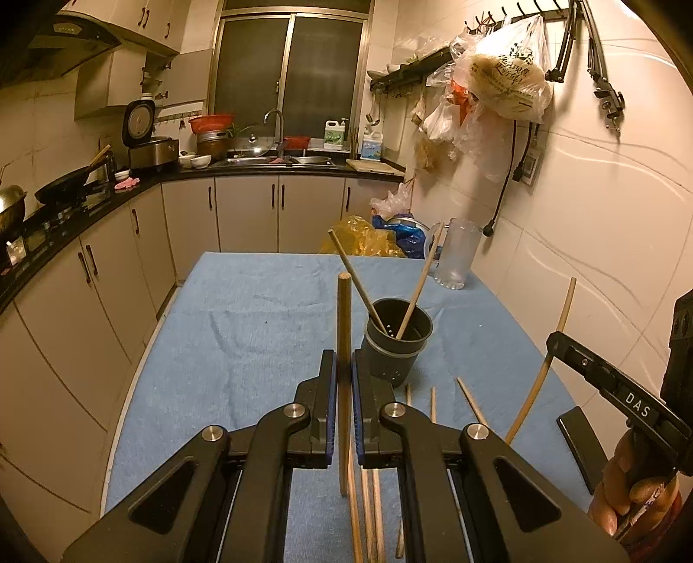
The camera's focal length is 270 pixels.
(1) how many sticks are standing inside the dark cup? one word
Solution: Two
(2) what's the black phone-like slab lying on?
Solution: It's lying on the blue cloth covering the table.
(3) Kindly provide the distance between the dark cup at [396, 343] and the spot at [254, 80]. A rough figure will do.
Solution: 82 in.
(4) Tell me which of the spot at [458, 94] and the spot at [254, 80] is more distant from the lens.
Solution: The spot at [254, 80].
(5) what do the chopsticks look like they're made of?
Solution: They look like they're made of wood or bamboo.
